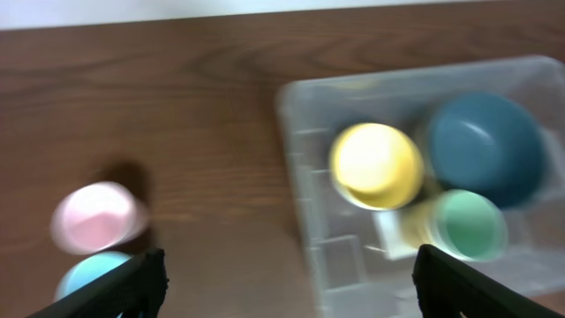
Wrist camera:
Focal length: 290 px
Moving straight along its axis, the tool tip reaches the level of the pink cup near <101, 219> after 22 centimeters.
The remaining forward travel before the fingers are even with the yellow bowl near <375, 157> is 32 centimeters.
From the hand's current position, the yellow bowl near <375, 157> is to the right.
The off-center distance of the pink cup near <101, 219> from the gripper centerline is 24 centimeters to the left.
